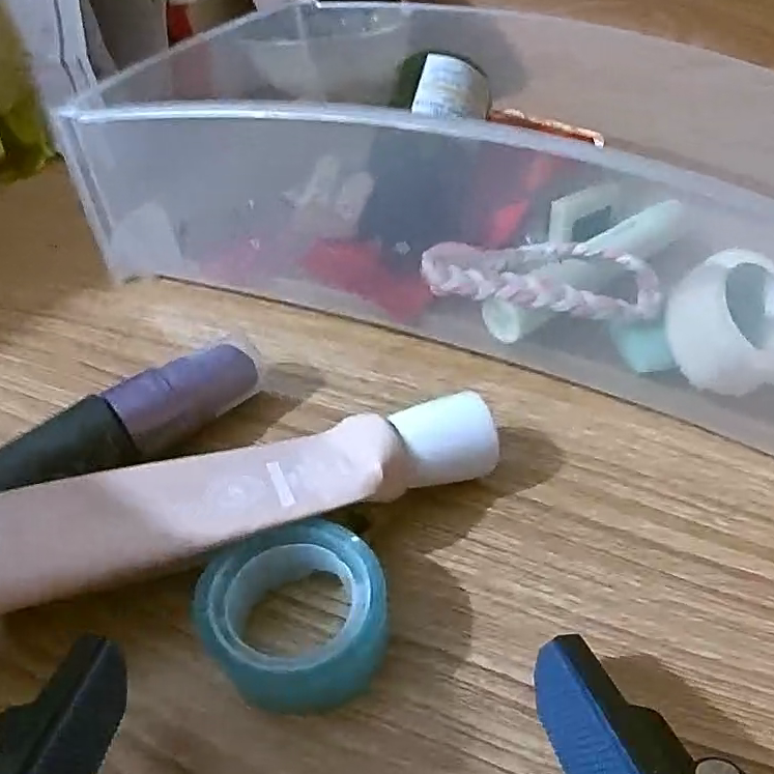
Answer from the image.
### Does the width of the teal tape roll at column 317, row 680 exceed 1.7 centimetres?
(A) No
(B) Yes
(B)

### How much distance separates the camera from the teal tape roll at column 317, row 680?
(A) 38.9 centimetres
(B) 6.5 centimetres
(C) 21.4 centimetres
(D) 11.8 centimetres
(D)

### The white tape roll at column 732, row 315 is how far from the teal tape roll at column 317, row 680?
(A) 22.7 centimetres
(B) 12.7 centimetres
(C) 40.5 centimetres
(B)

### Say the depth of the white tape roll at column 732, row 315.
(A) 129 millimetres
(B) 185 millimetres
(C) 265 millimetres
(A)

